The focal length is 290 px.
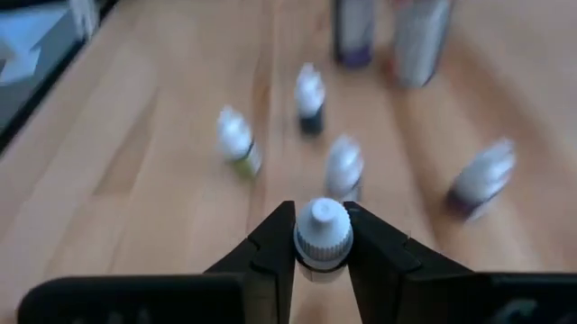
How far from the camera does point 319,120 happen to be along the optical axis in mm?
192

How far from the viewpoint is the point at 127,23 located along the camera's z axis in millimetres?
355

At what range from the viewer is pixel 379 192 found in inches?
6.70

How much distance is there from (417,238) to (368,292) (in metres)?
0.09

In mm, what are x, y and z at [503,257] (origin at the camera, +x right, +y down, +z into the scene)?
(102, 46, 139)

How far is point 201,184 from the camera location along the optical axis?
192 millimetres

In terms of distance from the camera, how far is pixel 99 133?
0.24 meters

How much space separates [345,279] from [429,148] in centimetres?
9.8

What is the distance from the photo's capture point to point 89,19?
35.2cm

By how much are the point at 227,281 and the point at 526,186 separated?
7.29 inches

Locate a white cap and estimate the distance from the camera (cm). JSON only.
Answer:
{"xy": [322, 231], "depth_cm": 7.6}

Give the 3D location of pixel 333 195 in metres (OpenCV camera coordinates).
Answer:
(0.022, 0.017, 0.156)

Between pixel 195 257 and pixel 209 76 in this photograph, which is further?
pixel 209 76

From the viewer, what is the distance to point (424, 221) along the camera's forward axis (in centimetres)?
15.6

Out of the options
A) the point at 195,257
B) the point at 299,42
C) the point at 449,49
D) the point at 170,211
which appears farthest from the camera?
the point at 299,42

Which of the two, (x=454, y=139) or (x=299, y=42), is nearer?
(x=454, y=139)

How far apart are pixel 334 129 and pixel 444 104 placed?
7.9 cm

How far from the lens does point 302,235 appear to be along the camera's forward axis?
0.08m
